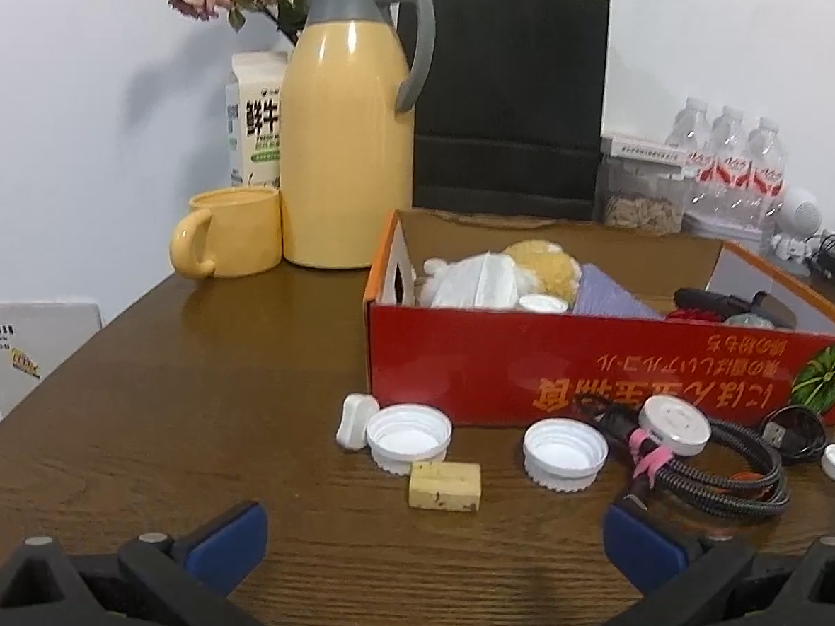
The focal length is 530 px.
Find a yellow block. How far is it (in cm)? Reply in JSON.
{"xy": [445, 487], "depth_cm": 22.7}
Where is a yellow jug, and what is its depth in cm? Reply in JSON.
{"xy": [348, 143], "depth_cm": 45.5}
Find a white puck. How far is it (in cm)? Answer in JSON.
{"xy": [677, 424], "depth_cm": 25.4}
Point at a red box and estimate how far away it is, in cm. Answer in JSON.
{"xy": [617, 377], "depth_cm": 26.9}
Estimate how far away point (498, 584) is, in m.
0.195
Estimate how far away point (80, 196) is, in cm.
72.7
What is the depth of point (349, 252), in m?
0.502
